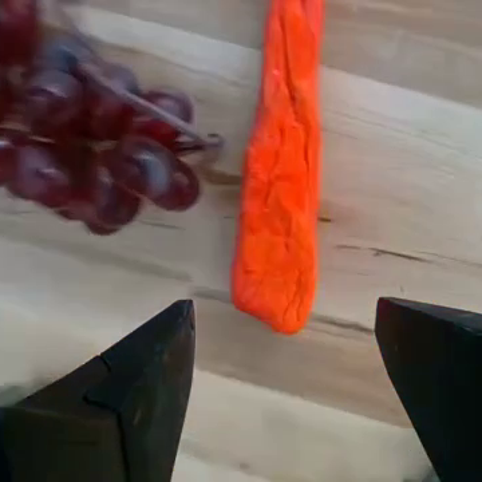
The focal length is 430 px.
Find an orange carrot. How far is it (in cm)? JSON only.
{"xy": [273, 280], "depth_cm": 14.7}
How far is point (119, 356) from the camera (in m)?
0.07
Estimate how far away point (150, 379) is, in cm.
7.3
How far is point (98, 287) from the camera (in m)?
0.18
